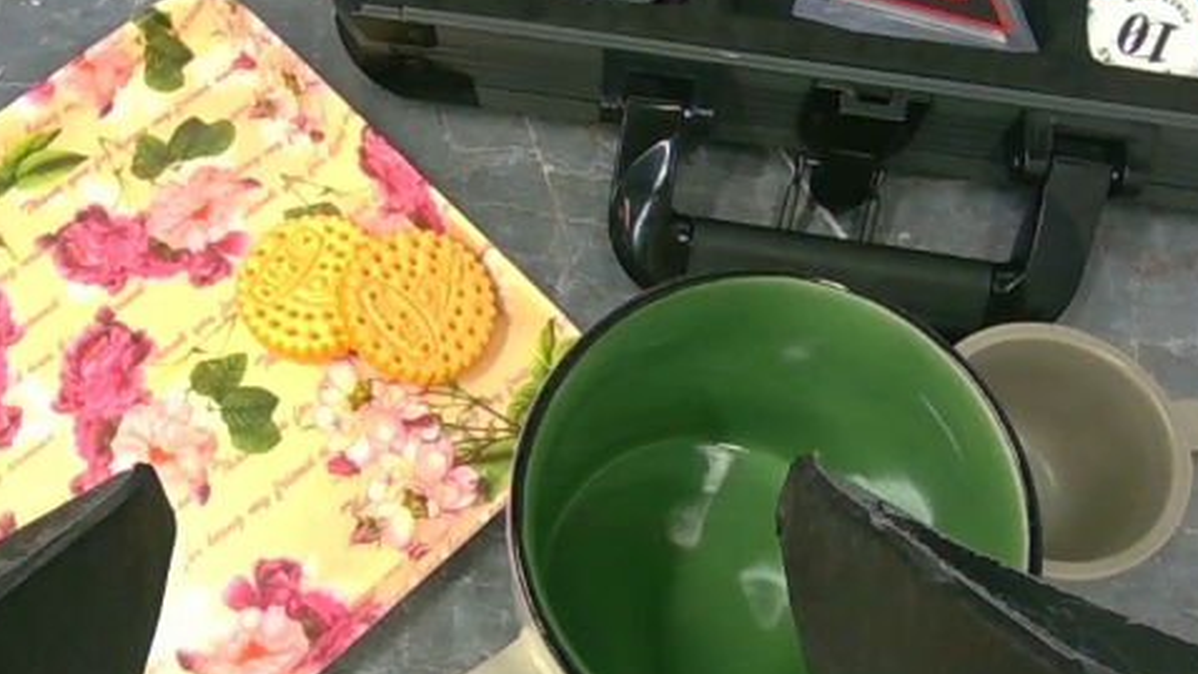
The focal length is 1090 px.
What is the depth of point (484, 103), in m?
0.36
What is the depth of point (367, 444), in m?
0.33
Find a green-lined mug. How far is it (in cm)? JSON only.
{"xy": [750, 372], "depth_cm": 26.7}
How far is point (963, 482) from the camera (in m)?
0.22
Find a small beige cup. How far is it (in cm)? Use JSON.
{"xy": [1111, 439], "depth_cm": 28.3}
